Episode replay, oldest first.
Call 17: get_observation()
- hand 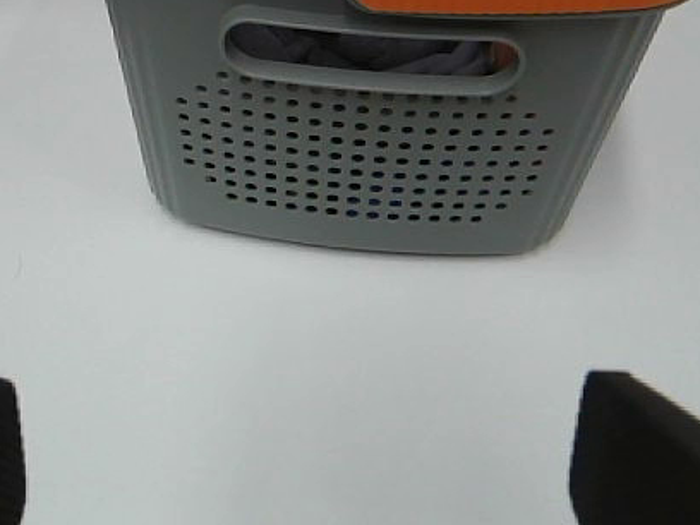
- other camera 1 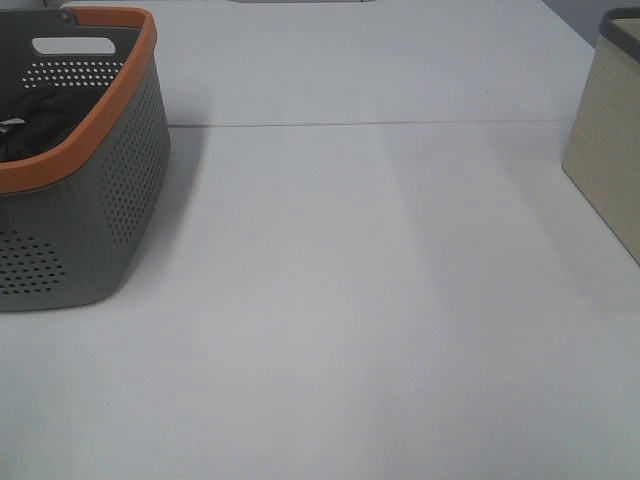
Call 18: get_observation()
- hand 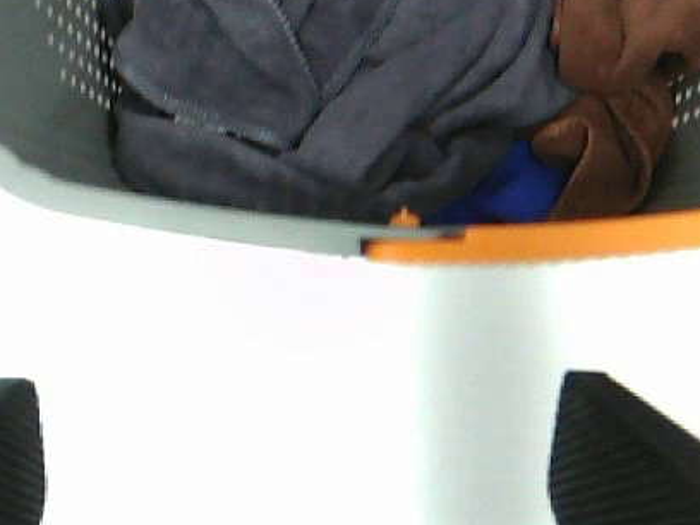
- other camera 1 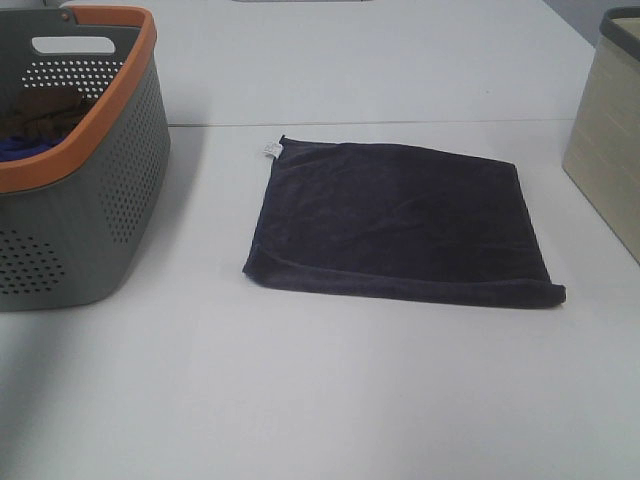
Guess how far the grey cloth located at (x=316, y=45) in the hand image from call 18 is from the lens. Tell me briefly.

0.360 m, roughly.

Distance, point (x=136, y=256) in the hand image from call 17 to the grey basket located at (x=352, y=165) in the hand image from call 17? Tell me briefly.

Approximately 0.131 m.

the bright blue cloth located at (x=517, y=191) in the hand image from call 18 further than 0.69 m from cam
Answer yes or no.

No

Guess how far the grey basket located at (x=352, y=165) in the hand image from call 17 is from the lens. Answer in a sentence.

I'd say 0.392 m.

